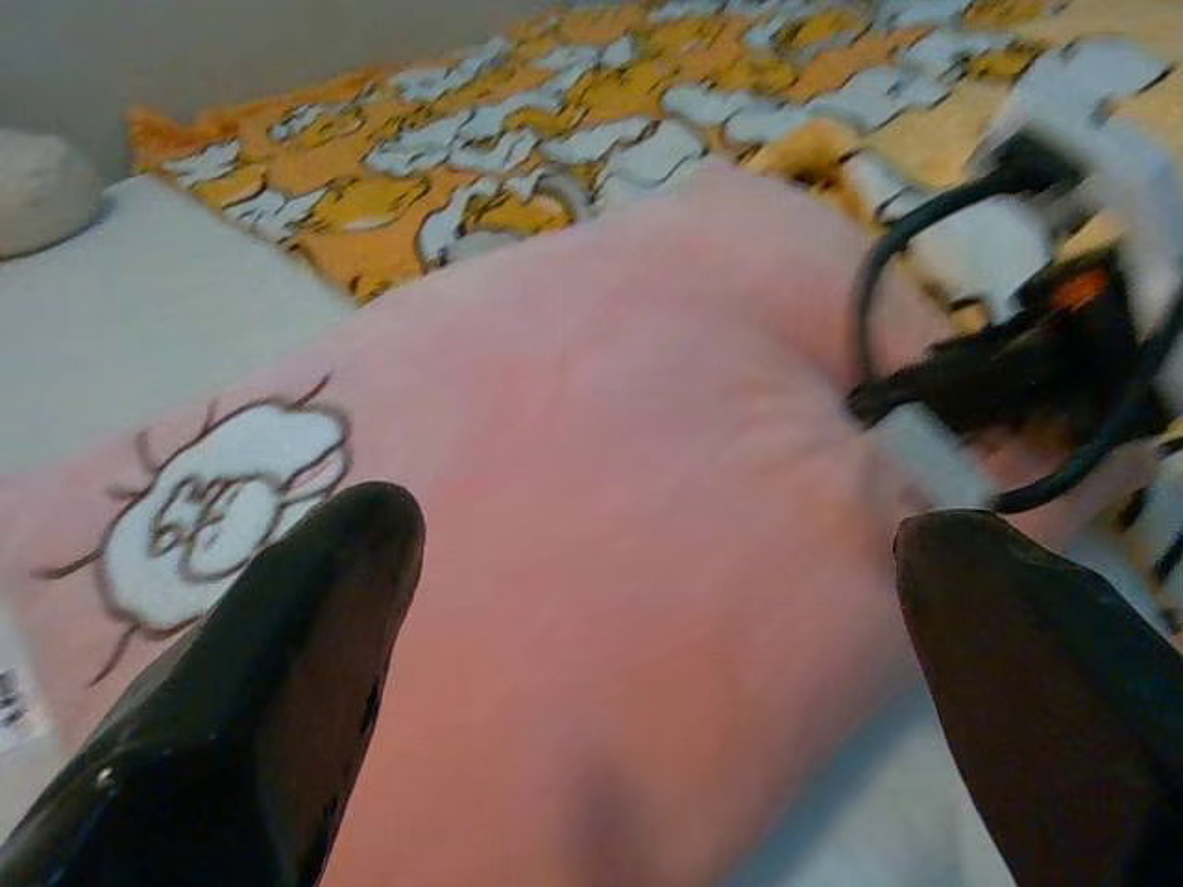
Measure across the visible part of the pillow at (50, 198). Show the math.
Actual size ~ 13.1 cm
Edges: (50, 135), (50, 244)
Size in the image = 244 - 135 = 109 px
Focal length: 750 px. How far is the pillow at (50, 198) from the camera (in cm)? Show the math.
Distance from the camera = focal length * actual size / size in the image = 750 * 13.1 / 109 = 90.1 cm
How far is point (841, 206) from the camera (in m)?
0.442
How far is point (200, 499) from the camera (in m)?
0.240
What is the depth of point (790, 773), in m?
0.198
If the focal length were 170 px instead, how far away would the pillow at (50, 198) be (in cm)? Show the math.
Distance from the camera = focal length * actual size / size in the image = 170 * 13.1 / 109 = 20.4 cm
